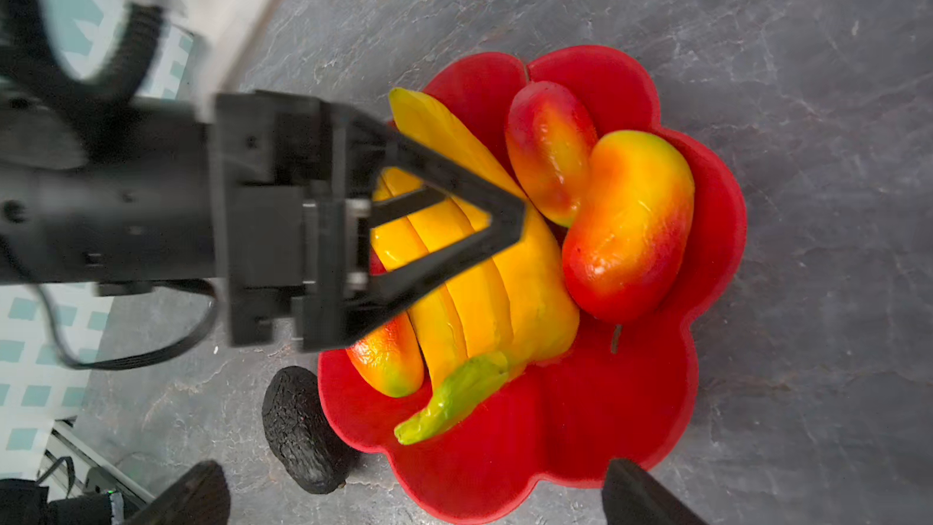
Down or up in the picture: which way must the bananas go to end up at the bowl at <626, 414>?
down
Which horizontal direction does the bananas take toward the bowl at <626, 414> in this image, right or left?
right
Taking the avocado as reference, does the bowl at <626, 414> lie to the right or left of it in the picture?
right
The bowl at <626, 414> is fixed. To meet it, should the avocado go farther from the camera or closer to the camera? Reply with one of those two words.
closer
